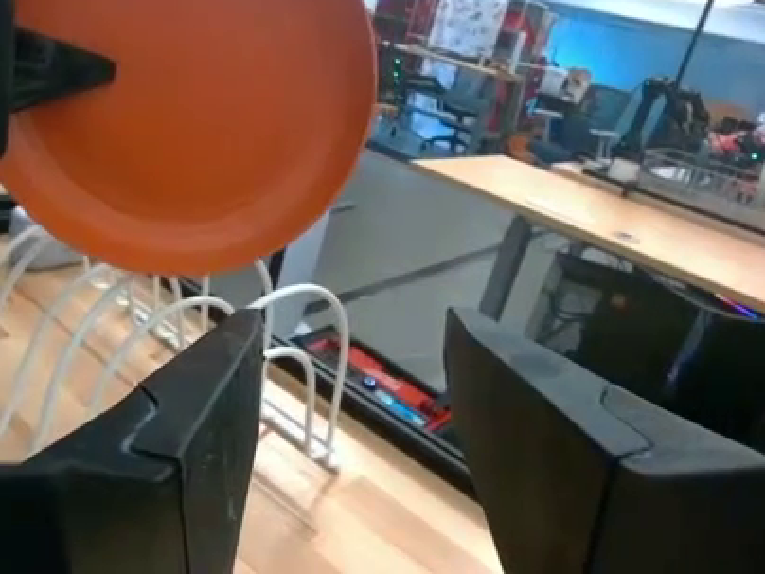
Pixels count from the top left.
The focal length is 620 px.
Input: Determine if the orange plate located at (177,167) is positioned left of the end effector.
Output: yes
Input: Compute the distance along the gripper's forward axis from the finger tips to the orange plate. No need to be exact.
Output: 227 mm
